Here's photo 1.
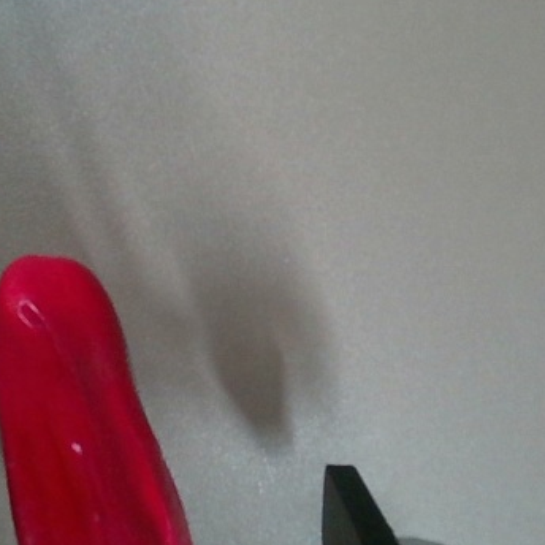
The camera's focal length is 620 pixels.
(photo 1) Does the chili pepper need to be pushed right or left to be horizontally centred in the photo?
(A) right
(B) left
(A)
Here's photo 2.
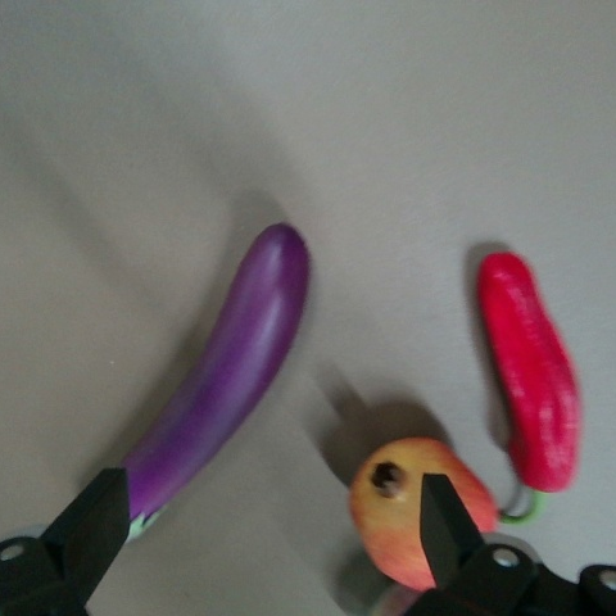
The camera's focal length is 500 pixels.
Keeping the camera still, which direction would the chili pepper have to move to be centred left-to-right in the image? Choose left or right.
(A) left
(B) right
(A)
